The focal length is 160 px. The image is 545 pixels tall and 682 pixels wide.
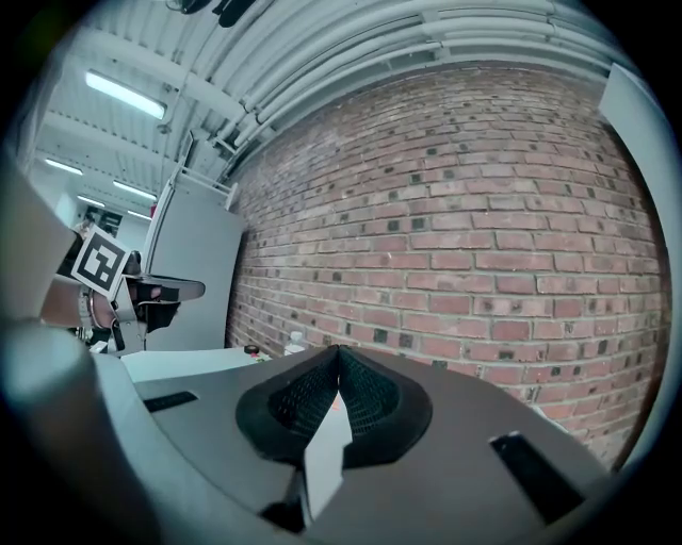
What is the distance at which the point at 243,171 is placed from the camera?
1560mm

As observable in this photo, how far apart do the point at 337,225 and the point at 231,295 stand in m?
0.96

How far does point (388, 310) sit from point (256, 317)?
2.369 feet

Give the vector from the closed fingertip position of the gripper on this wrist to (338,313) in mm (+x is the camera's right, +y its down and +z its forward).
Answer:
(-2, 98, 445)

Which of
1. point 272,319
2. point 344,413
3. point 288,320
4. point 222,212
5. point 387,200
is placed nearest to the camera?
point 344,413

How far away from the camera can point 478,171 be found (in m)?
0.37

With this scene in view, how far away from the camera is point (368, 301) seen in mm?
503

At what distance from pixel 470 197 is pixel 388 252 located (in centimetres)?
30.9

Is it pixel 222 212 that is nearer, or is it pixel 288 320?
pixel 288 320

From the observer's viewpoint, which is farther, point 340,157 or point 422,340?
point 340,157

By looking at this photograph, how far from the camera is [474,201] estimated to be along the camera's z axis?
372 millimetres

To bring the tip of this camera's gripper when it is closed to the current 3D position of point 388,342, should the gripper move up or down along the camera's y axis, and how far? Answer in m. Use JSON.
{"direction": "down", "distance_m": 0.160}

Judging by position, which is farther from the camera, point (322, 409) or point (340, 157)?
point (340, 157)

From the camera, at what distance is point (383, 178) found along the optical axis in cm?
55.3

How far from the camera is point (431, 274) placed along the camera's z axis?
41.6 cm

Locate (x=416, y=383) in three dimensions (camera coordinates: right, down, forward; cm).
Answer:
(3.5, 5.3, 6.2)

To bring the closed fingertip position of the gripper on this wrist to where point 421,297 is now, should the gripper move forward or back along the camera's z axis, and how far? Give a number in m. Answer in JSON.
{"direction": "forward", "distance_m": 0.313}

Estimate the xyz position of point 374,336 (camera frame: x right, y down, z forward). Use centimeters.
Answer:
(10.3, 20.5, 46.9)

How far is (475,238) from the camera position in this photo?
0.36 meters

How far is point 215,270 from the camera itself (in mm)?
837

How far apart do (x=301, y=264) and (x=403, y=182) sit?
0.52 m

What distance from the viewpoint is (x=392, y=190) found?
1.722ft

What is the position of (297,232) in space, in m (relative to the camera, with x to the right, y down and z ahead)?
(-0.206, -0.181, 0.748)

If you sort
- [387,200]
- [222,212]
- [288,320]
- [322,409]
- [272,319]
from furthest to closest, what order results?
1. [222,212]
2. [272,319]
3. [288,320]
4. [387,200]
5. [322,409]

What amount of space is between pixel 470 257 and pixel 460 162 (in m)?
0.33

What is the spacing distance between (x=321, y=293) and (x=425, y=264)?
1.240 feet

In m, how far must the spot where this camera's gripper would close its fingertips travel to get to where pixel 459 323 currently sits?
0.41
